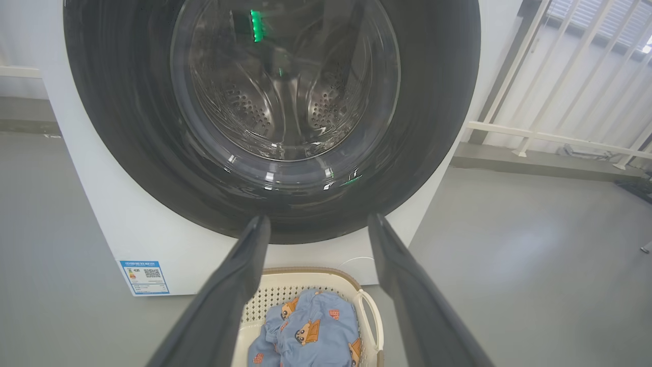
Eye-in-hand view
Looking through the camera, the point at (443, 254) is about 30 inches away.
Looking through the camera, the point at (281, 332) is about 17 inches away.
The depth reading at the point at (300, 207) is 16 inches.
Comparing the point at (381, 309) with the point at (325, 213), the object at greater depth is the point at (381, 309).
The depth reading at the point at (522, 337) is 23 inches.
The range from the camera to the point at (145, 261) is 18 inches.
